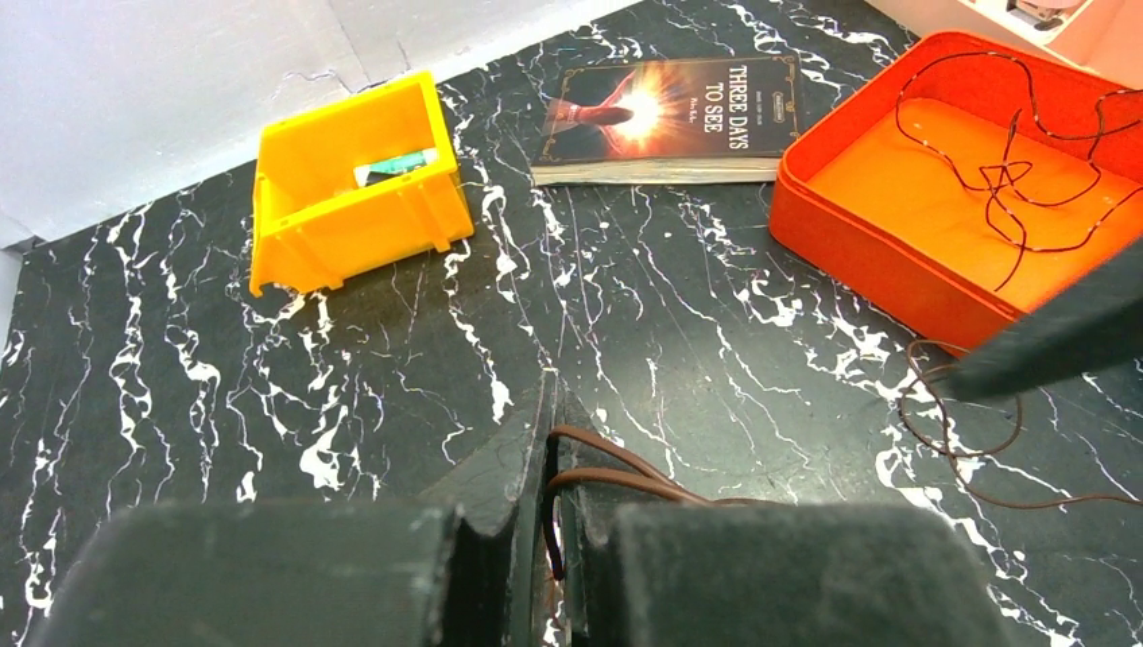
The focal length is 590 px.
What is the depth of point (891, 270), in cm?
33.5
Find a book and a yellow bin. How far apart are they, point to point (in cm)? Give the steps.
Book: at (657, 121), depth ≈ 47.3 cm
Yellow bin: at (334, 229), depth ≈ 41.0 cm
Difference in the image plane ≈ 25.7 cm
Depth difference = 47.3 - 41.0 = 6.3 cm
Total distance = sqrt(difference in the image plane^2 + depth difference^2) = sqrt(25.7^2 + 6.3^2) = 26.5 cm
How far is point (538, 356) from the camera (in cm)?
39.3
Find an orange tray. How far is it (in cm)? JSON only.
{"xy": [867, 178], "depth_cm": 41.3}
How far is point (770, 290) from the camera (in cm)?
38.6
